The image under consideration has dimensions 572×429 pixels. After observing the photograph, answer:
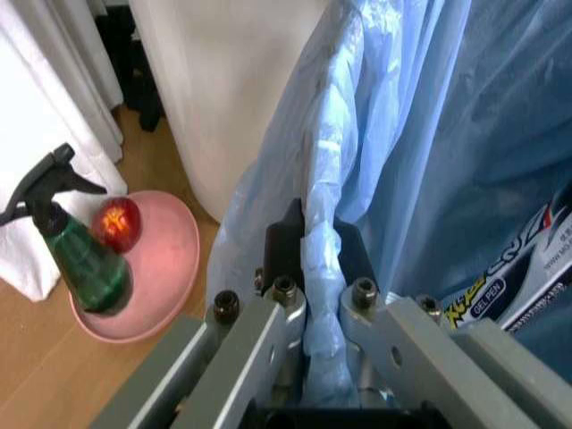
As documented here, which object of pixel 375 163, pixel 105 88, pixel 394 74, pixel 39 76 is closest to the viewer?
pixel 394 74

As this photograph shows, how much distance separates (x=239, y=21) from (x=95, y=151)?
324 millimetres

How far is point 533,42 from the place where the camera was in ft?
0.55

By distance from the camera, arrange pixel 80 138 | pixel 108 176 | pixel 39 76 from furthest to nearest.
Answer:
pixel 108 176 > pixel 80 138 > pixel 39 76

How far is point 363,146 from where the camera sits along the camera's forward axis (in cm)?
14.4

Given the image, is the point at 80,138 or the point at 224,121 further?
the point at 80,138

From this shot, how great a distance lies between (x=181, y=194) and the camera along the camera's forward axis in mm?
575

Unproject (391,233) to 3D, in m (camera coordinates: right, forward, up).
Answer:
(0.078, 0.213, -0.010)

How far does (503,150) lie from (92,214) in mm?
527

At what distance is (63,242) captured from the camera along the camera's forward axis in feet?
1.20

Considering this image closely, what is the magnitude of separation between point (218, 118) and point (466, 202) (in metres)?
0.28

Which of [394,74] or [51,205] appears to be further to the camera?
[51,205]

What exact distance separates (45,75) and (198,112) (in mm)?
191

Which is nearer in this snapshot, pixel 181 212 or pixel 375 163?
pixel 375 163

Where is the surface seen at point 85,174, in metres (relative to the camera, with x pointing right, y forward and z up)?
(-0.315, 0.454, 0.049)

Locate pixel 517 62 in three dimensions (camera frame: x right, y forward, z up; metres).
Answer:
(0.141, 0.176, 0.070)

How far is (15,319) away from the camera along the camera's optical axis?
0.47 meters

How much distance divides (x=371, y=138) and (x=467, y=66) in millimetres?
96

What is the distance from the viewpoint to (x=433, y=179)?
22.5cm

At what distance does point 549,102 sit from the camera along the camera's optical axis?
17.7cm

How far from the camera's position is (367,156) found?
0.486 ft

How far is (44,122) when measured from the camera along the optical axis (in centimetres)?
38.0

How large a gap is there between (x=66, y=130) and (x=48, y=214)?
113mm
